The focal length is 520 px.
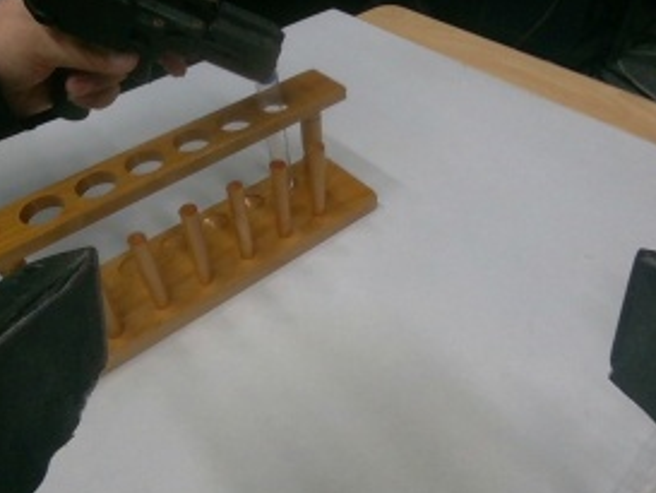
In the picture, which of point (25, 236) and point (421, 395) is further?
point (421, 395)

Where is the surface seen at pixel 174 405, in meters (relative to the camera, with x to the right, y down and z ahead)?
(-0.083, 0.085, 0.278)

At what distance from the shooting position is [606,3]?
148.0 cm

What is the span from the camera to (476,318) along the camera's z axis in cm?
31.3

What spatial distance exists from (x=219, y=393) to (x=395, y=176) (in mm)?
213

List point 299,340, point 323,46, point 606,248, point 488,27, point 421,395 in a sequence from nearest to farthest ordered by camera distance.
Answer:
1. point 421,395
2. point 299,340
3. point 606,248
4. point 323,46
5. point 488,27

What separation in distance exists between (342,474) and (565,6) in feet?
5.047

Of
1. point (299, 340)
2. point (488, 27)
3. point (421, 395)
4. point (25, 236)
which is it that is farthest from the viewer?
point (488, 27)

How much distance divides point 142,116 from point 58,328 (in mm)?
448

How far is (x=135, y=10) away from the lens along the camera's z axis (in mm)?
252

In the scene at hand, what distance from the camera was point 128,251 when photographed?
0.337m

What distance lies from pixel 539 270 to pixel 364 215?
120 millimetres

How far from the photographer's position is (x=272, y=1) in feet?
4.454

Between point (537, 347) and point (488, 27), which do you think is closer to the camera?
point (537, 347)

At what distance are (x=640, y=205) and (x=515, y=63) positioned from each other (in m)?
0.249

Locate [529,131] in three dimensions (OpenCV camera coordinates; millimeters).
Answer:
(169, -97, 443)

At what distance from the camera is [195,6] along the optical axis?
292mm

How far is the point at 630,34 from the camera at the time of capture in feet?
5.240

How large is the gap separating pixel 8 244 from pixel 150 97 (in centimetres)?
29.3

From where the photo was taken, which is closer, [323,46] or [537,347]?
[537,347]

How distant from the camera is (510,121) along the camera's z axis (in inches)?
17.84

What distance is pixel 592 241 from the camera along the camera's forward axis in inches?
13.91

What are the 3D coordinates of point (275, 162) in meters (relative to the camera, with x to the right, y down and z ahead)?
(-0.031, -0.049, 0.305)
